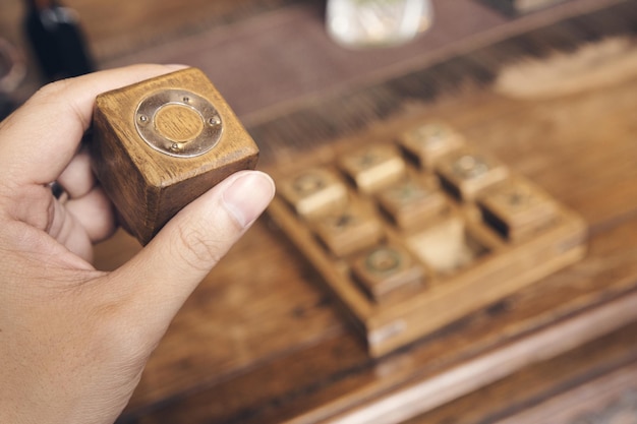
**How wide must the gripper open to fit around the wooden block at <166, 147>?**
My estimate is 4.0 cm.

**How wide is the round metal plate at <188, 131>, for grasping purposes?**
Probably around 2.6 cm.

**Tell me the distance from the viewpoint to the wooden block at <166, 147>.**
Around 33.4 cm.

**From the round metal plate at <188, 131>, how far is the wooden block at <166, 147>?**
It's about 0.9 cm.

